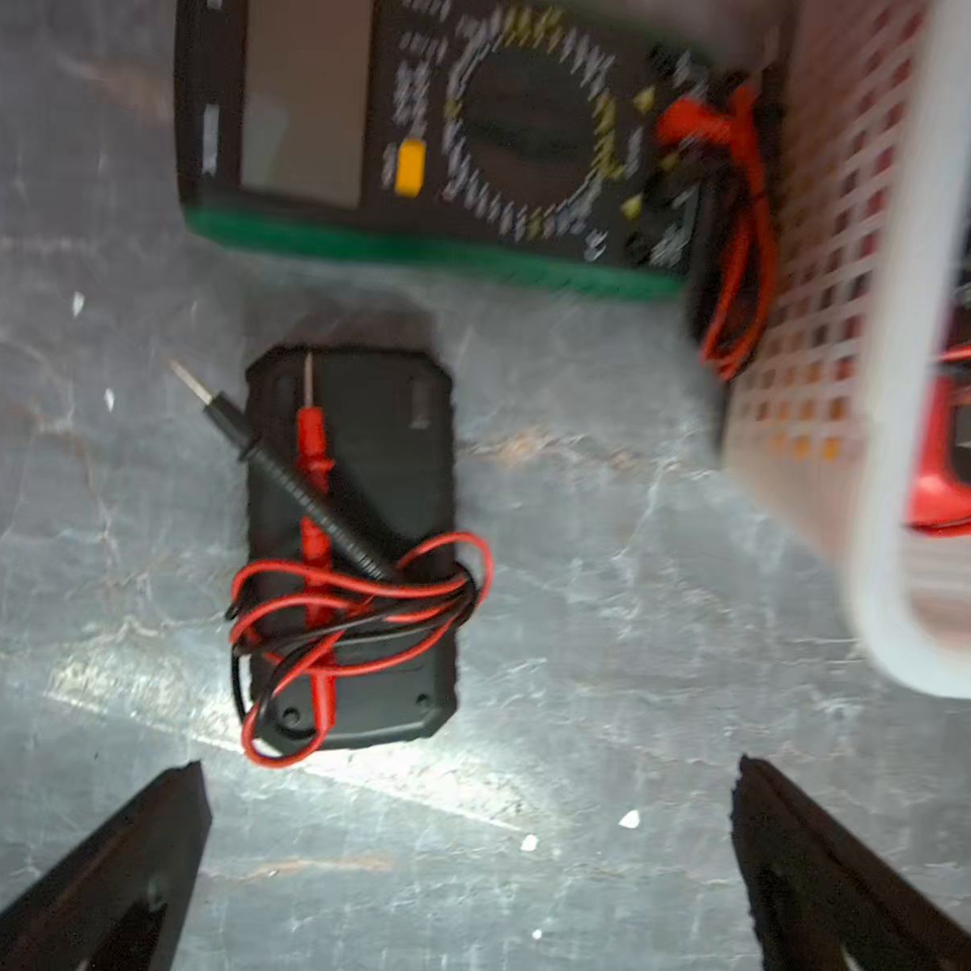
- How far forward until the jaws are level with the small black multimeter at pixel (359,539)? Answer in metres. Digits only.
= 0.074
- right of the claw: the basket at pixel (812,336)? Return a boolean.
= True
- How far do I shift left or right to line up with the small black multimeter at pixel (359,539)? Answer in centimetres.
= 3.1 to the left
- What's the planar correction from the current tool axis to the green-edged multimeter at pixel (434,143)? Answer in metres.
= 0.010 to the left / 0.099 up
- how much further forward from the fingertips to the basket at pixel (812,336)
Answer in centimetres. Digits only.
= 10.6
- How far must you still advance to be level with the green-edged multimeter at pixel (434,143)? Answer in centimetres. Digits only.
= 12.9
